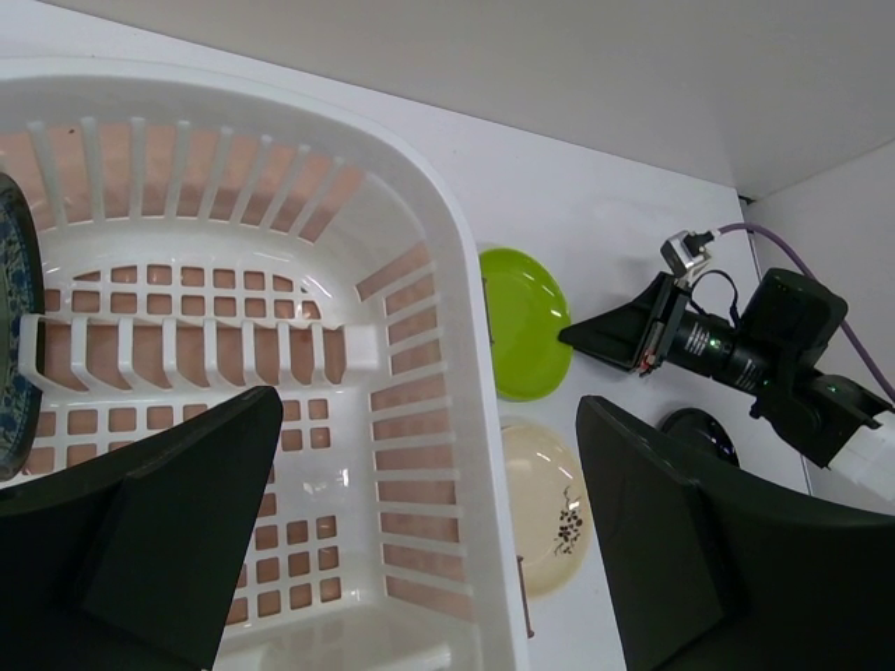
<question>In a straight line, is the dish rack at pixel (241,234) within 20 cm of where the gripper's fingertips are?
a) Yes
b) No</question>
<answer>b) No</answer>
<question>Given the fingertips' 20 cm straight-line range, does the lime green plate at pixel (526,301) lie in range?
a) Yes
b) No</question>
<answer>b) No</answer>
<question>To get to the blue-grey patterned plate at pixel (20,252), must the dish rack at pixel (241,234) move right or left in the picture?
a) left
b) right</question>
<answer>a) left</answer>
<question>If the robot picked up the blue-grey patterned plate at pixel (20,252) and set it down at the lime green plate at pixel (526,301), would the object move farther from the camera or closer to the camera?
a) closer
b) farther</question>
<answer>b) farther</answer>
